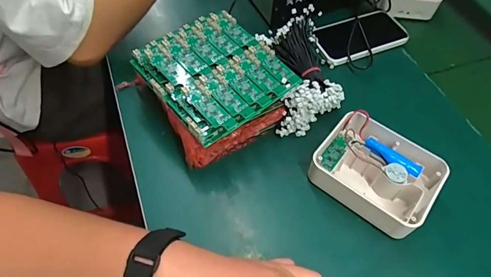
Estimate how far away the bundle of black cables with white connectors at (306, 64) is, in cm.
46.0
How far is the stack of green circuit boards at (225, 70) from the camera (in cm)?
39.6
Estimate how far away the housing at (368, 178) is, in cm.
39.2
